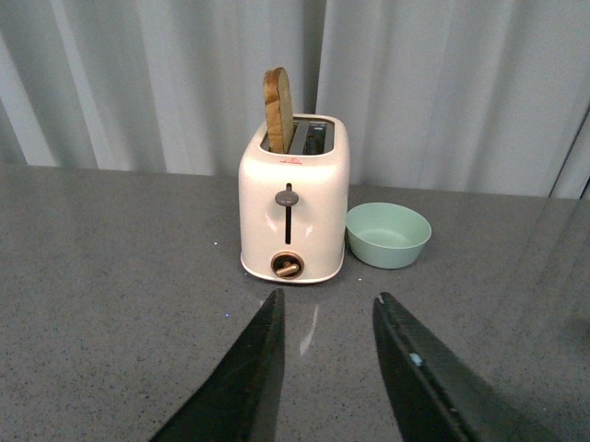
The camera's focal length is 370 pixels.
approach-axis distance from the gripper tips to the cream toaster seen at x=293, y=192: 10.3 inches
lateral move to align with the cream toaster seen at x=293, y=192: 0.4 inches to the left
